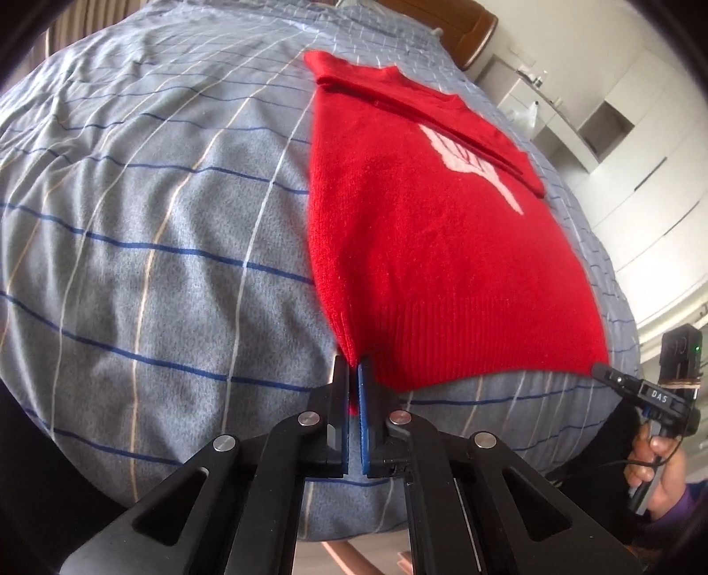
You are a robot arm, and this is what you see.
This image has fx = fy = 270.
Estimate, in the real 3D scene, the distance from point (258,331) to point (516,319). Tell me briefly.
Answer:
About 159 millimetres.
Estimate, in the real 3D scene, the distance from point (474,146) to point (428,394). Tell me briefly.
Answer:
About 281 millimetres.
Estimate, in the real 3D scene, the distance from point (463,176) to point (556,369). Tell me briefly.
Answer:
About 185 millimetres.
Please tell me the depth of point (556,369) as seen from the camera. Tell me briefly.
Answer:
About 173 millimetres from the camera.
